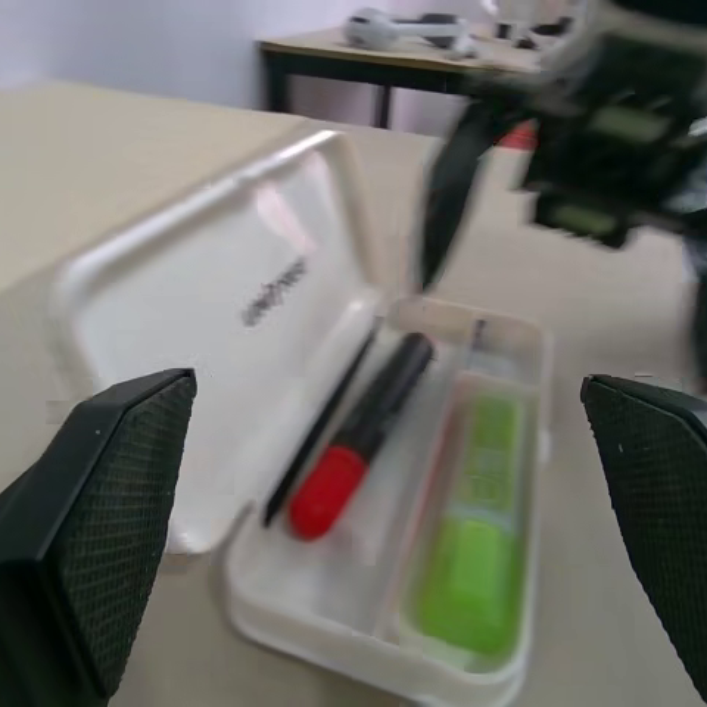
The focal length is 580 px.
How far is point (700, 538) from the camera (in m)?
0.068
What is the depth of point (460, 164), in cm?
17.8
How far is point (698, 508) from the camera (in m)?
0.069
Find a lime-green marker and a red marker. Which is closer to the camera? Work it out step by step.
Lime-green marker: pixel (467, 519), depth ≈ 20.3 cm
Red marker: pixel (354, 445), depth ≈ 22.3 cm
Depths: 20.3 < 22.3
Answer: lime-green marker
